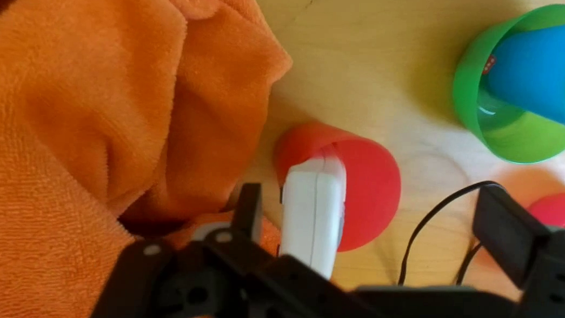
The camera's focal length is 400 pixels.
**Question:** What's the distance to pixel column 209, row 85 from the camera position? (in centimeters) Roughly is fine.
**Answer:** Roughly 23 centimeters.

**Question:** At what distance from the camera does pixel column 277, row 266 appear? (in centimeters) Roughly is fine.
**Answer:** Roughly 9 centimeters.

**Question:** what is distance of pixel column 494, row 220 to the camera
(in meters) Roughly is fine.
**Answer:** Roughly 0.14 meters.

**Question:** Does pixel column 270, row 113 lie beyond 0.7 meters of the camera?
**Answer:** No.

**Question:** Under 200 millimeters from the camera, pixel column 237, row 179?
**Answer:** No.

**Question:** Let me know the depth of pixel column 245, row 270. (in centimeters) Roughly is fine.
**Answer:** Roughly 10 centimeters.

